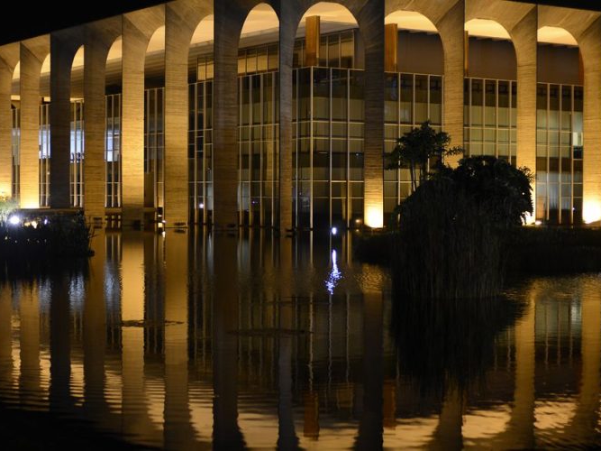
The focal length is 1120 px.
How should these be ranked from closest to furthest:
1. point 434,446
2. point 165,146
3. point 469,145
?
point 434,446, point 165,146, point 469,145

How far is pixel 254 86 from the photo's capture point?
5160 cm

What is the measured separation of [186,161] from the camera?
44955mm

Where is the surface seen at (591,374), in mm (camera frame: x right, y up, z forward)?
(2546, -1304, 9749)

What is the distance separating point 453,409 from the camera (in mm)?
8238

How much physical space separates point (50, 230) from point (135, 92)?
2297cm

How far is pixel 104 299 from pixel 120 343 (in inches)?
181

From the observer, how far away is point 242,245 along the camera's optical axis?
32538mm

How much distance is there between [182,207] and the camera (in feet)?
149

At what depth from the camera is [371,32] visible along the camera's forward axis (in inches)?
1539

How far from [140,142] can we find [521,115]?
1583 centimetres

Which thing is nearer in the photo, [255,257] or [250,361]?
[250,361]

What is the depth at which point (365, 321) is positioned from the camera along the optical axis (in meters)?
13.5

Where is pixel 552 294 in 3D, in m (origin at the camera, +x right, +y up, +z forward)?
(3.85, -1.05, 17.02)

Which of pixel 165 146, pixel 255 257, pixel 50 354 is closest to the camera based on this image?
pixel 50 354

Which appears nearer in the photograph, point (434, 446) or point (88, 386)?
point (434, 446)

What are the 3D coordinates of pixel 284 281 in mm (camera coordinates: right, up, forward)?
(-278, -964, 19095)

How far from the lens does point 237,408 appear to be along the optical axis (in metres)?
8.30

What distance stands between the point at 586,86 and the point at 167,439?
42.1m

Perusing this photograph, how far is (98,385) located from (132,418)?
1.34 metres

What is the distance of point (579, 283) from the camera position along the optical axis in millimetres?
19061

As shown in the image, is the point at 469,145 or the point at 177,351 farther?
the point at 469,145

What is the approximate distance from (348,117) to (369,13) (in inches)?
385
